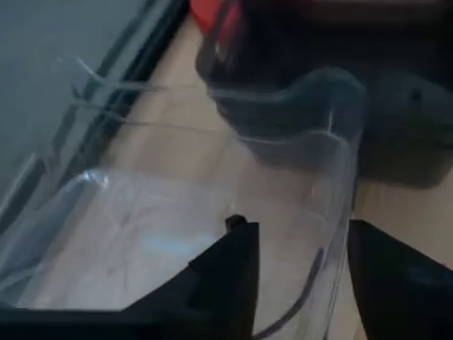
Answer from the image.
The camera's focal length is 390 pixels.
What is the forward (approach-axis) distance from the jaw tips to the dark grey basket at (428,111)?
In the gripper's forward direction, the gap from the tips to the dark grey basket at (428,111) measures 0.133 m.
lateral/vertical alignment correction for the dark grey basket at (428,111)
To aim the arm at the dark grey basket at (428,111), jog it 0.081 m right and 0.012 m up.
